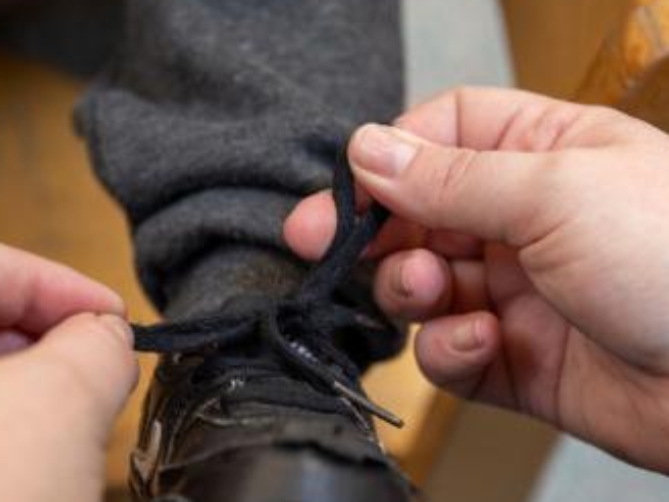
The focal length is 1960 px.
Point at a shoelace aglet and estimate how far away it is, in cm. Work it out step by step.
Pixel: (368, 405)
Endpoints: (331, 382), (404, 425)
Apparent size = √((404 − 331)² + (425 − 382)²) = 85 px
True size ≈ 2.6 cm
Distance from the camera = focal length × true size / apparent size = 1960 × 2.6 / 85 = 60.0 cm
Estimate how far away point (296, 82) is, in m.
0.665
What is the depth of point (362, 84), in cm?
67.9
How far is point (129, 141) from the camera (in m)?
0.666
